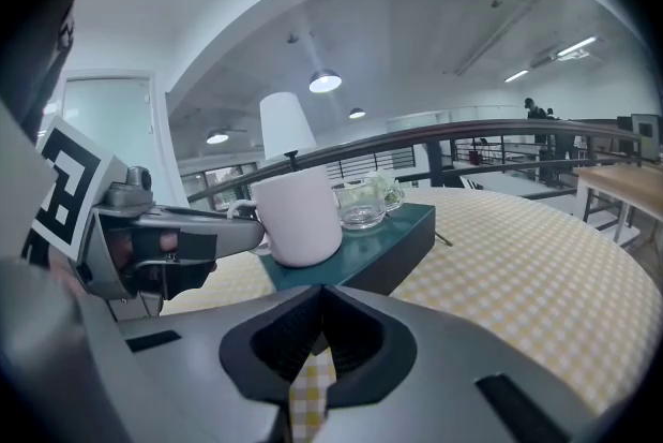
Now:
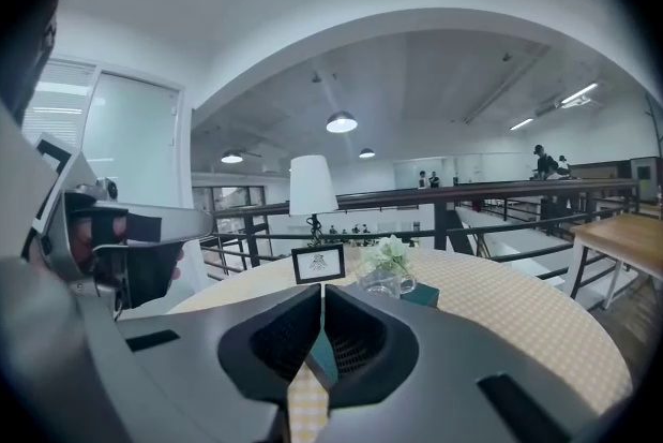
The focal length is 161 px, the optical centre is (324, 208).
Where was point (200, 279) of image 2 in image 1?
hidden
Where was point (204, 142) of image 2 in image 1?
[185, 126]
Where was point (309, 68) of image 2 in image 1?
[283, 28]
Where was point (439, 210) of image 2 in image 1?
[433, 152]
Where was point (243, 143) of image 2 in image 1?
[226, 120]
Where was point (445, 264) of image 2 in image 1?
[442, 197]
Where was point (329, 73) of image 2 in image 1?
[306, 30]
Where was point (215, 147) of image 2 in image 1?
[198, 130]
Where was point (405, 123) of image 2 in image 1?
[394, 78]
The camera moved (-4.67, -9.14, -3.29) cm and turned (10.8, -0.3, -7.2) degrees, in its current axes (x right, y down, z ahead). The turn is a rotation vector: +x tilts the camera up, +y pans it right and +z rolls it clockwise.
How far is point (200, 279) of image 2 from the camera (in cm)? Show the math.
Same point in image 1: hidden, so can't triangulate
Depth ≈ 135.7 cm
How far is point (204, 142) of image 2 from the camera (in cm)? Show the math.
Same point in image 1: (185, 126)
Lens distortion: too large to triangulate
Depth ≈ 351.6 cm
